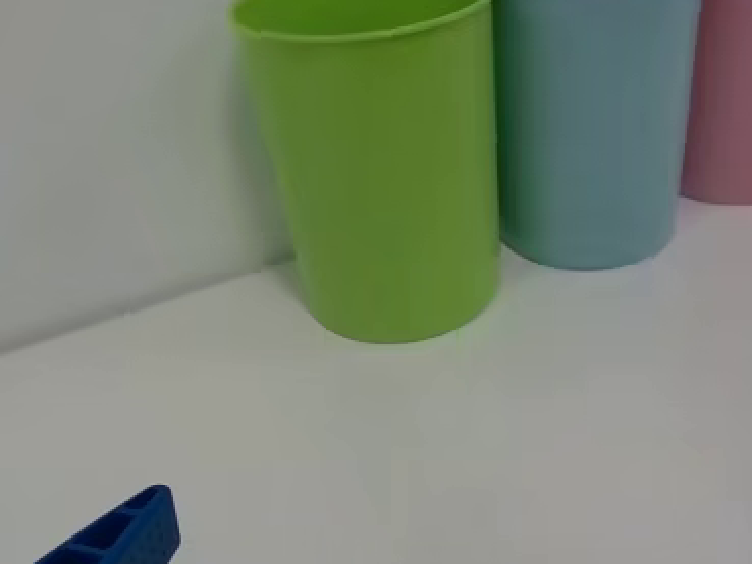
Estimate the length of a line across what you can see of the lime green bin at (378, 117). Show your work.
Actual size ~ 14.3 cm
Edge pixels: (272, 153), (494, 149)
Size in pixels = sqrt((494 - 272)**2 + (153 - 149)**2) = 222 px
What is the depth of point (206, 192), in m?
0.595
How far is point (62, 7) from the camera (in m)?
0.495
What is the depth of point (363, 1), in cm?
56.7
